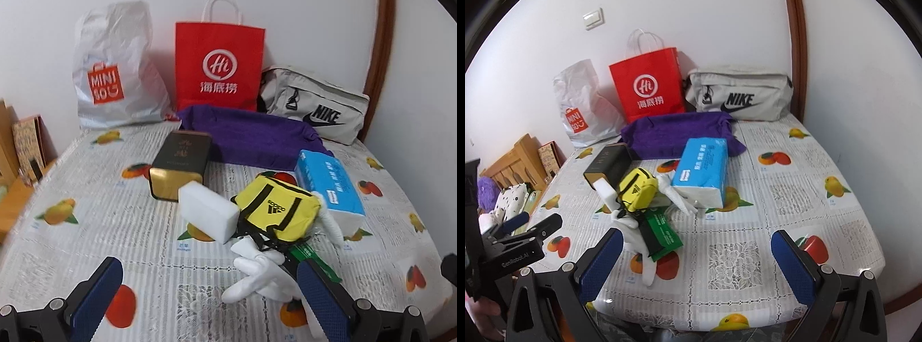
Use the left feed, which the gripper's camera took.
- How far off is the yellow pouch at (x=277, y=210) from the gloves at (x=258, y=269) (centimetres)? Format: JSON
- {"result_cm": 8.8}
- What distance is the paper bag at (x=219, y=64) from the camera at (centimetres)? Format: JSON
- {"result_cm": 45.9}
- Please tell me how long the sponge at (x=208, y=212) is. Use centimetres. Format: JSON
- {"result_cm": 9.0}
